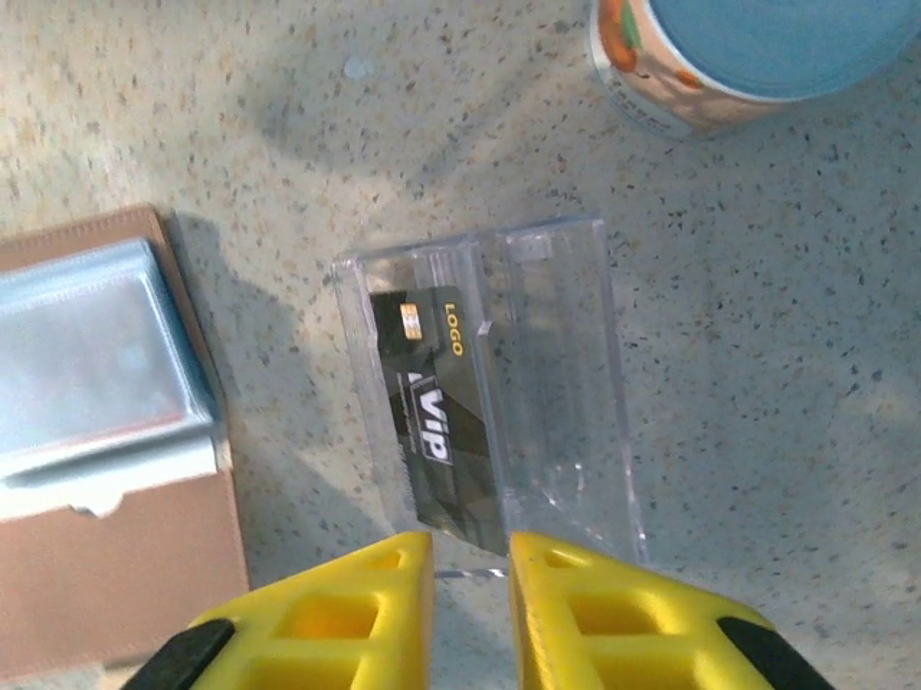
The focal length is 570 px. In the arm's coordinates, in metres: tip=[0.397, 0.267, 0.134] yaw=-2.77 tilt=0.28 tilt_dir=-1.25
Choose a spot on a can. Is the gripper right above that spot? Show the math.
Can: at (720, 58)
Where the gripper would land: (465, 422)
Gap right in the picture ≈ 0.061 m
Gap up in the picture ≈ 0.096 m
Picture right, in the arm's axes = (cos(yaw), sin(yaw)) = (cos(-2.77), sin(-2.77)) = (-0.932, -0.363)
Picture up, in the arm's axes = (-sin(yaw), cos(yaw)) = (0.363, -0.932)
Move = gap right * picture right + gap up * picture up = 0.061 * (-0.932, -0.363) + 0.096 * (0.363, -0.932) = (-0.022, -0.112) m
Goal = tip + move = (0.397, 0.267) + (-0.022, -0.112) = (0.375, 0.155) m
Length of the move = sqrt((-0.022)^2 + (-0.112)^2) = 0.114 m
Lined up (within 0.02 m)? 0.114 >= 0.02, so no
